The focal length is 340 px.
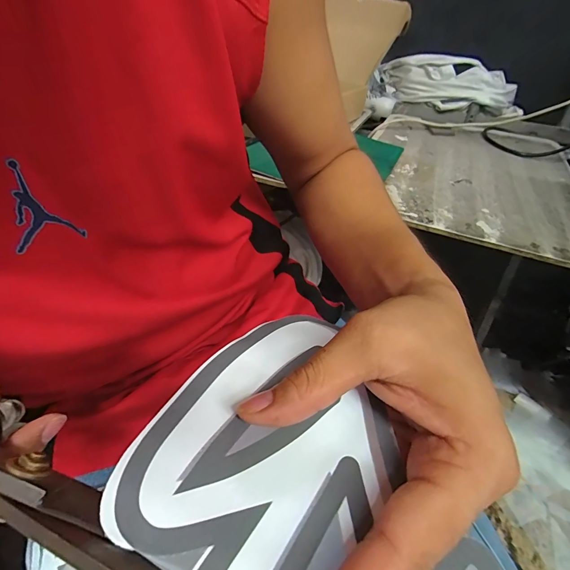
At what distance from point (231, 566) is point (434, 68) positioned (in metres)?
1.114

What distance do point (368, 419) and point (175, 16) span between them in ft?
0.696

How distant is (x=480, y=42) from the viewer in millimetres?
865

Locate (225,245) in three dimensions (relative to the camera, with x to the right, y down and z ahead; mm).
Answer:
(-55, -37, 314)

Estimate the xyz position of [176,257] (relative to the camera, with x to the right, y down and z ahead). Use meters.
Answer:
(-0.090, -0.022, 0.277)

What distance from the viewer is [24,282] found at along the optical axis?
0.214 meters

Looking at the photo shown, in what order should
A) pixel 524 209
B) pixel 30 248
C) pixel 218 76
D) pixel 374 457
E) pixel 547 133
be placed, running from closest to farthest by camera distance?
pixel 374 457 < pixel 218 76 < pixel 30 248 < pixel 524 209 < pixel 547 133

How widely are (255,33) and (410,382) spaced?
0.201 metres

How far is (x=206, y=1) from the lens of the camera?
0.164 m

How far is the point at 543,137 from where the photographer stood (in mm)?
820

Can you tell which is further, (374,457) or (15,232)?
(15,232)

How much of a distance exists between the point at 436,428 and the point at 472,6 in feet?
3.815

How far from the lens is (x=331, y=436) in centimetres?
14.2

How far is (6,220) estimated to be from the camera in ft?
0.656

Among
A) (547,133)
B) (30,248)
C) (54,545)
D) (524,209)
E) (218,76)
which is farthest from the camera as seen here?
(547,133)

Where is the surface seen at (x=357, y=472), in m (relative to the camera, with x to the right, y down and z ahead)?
(0.029, 0.074, 0.133)

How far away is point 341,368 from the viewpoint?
0.442 ft

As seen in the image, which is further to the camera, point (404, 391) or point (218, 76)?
point (218, 76)

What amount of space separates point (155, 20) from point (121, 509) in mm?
211

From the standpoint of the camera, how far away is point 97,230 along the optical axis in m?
0.212

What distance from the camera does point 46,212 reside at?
0.207 m

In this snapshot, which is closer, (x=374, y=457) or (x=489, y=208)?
(x=374, y=457)

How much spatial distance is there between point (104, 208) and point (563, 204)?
691 millimetres
